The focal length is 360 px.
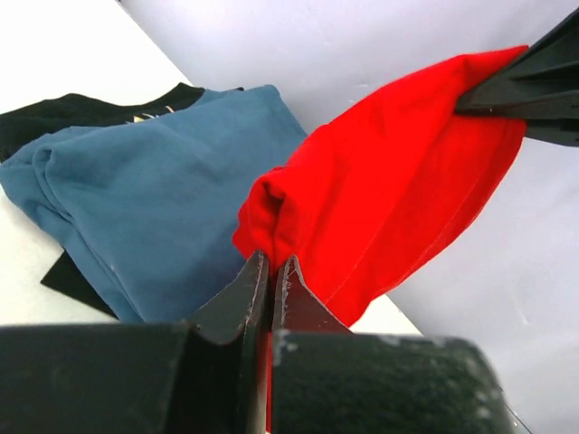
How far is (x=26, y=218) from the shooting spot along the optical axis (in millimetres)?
255

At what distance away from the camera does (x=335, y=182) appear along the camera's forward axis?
0.171m

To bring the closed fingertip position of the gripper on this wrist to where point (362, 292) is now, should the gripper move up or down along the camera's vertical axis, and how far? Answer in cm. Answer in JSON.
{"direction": "down", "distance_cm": 2.4}

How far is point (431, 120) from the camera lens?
22.0 cm

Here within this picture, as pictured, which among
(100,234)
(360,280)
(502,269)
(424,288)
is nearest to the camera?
(360,280)

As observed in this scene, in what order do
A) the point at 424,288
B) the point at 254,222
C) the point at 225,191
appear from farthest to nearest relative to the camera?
the point at 424,288, the point at 225,191, the point at 254,222

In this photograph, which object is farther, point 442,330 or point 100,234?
point 442,330

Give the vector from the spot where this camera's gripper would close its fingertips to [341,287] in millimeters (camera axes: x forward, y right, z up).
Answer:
(36, 33, -17)

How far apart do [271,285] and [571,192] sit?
373mm

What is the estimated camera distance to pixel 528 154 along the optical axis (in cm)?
34.5

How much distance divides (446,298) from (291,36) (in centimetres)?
38.5

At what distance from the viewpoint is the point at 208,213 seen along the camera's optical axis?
0.277 metres

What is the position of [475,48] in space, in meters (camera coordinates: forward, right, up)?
(0.321, 0.171, 0.158)

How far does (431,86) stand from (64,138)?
9.80 inches

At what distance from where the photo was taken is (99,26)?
15.21 inches

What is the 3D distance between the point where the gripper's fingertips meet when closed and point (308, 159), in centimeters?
4.7

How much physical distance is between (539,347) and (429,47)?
1.322 ft

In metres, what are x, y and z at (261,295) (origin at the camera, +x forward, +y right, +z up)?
(0.096, -0.007, -0.020)

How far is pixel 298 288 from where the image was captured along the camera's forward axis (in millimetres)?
101

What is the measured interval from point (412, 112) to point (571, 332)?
1.312 ft

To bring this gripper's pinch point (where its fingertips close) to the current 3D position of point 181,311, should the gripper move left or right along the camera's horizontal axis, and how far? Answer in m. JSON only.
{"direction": "left", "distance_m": 0.064}

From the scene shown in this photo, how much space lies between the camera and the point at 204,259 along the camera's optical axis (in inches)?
9.88

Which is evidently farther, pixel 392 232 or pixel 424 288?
pixel 424 288

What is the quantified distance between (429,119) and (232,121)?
7.63 inches

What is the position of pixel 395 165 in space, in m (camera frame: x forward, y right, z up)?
(0.204, 0.062, 0.032)

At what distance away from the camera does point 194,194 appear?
28.0 centimetres

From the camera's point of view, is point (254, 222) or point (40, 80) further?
point (40, 80)
